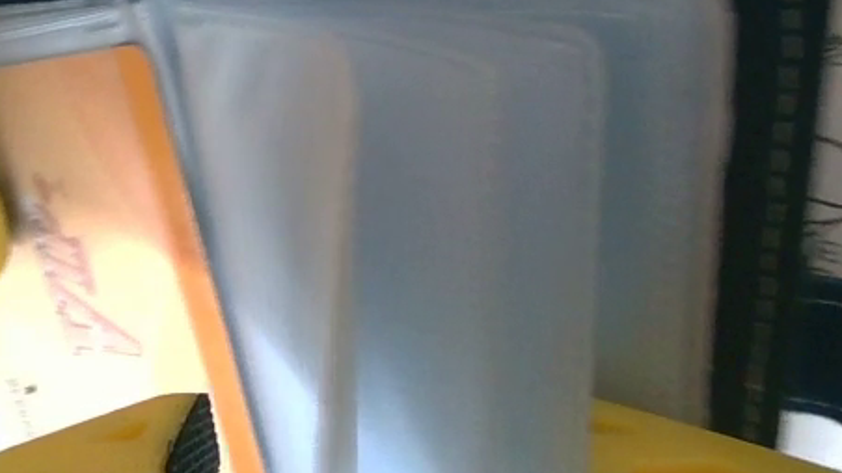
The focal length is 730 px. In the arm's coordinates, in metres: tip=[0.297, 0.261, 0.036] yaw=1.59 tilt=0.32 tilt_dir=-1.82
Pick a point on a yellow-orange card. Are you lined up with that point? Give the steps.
Yellow-orange card: pixel (97, 323)
Going straight down, the gripper lands at: (370, 405)
Offset right in the picture ≈ -0.051 m
Offset up in the picture ≈ -0.004 m
Picture right, in the arm's axes = (cos(yaw), sin(yaw)) = (cos(1.59), sin(1.59)) = (-0.019, 1.000)
Picture up, in the arm's axes = (-sin(yaw), cos(yaw)) = (-1.000, -0.019)
Move = offset right × picture right + offset up × picture up = -0.051 × (-0.019, 1.000) + (-0.004) × (-1.000, -0.019) = (0.005, -0.051) m
Goal = tip + move = (0.297, 0.261) + (0.005, -0.051) = (0.302, 0.210) m
Distance to move = √(0.005² + (-0.051)²) = 0.051 m
Lined up (within 0.02 m)? 0.051 ≥ 0.02, so no
